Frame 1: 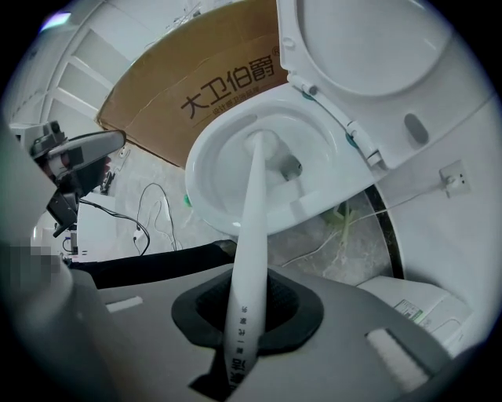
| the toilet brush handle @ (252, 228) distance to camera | 3.9 inches |
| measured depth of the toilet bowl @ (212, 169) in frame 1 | 13.5 inches |
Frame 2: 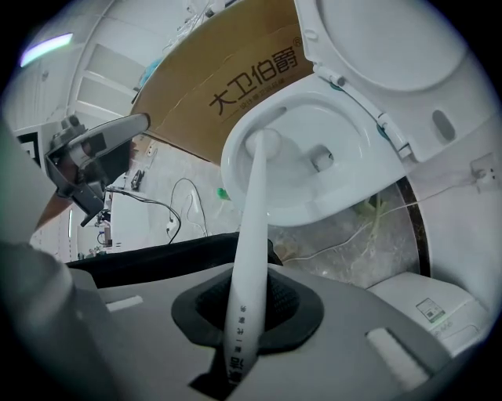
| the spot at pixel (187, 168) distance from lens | 42.8 inches |
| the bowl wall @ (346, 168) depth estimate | 11.2 inches |
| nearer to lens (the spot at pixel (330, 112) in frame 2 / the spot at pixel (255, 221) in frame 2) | the spot at pixel (255, 221) in frame 2 |
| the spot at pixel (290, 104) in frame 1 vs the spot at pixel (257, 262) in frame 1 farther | the spot at pixel (290, 104) in frame 1 |
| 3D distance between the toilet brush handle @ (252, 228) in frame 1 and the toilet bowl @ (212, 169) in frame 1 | 11.7 inches |
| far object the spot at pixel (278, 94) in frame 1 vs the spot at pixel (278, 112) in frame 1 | the spot at pixel (278, 112) in frame 1 |
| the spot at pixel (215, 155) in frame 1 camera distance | 13.5 inches |
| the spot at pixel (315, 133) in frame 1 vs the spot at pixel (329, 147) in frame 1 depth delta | 1.5 inches |
